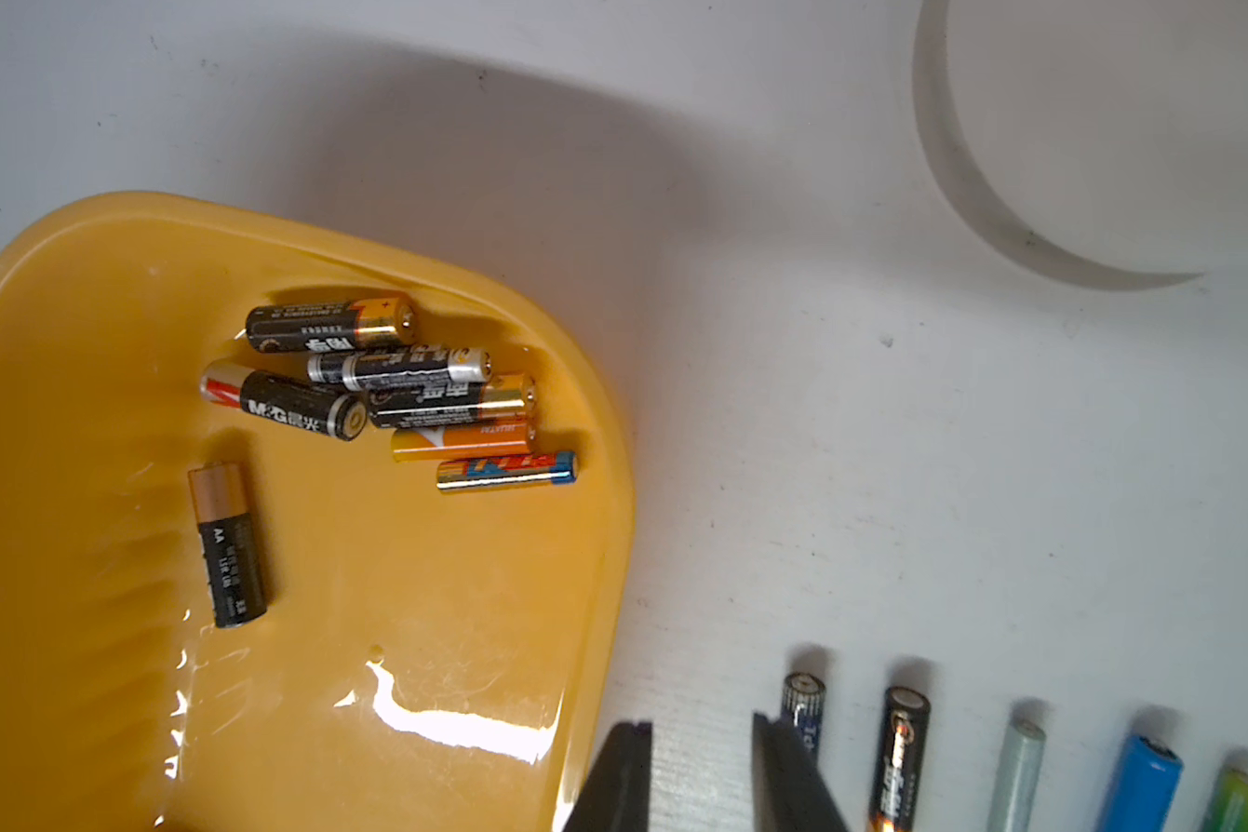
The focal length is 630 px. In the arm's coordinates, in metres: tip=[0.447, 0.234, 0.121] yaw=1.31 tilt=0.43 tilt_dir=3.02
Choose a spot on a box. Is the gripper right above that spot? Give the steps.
Box: at (89, 714)
Where the gripper would land: (715, 551)
Gap right in the picture ≈ -0.189 m
Gap up in the picture ≈ -0.045 m
Picture right, in the arm's axes = (cos(yaw), sin(yaw)) = (cos(1.31), sin(1.31)) = (0.258, 0.966)
Picture up, in the arm's axes = (-sin(yaw), cos(yaw)) = (-0.966, 0.258)
Move = gap right × picture right + gap up × picture up = -0.189 × (0.258, 0.966) + (-0.045) × (-0.966, 0.258) = (-0.005, -0.194) m
Target = tip + move = (0.447, 0.234) + (-0.005, -0.194) = (0.442, 0.040) m
Distance to move = √((-0.005)² + (-0.194)²) = 0.194 m
Lined up (within 0.02 m)? 0.194 ≥ 0.02, so no
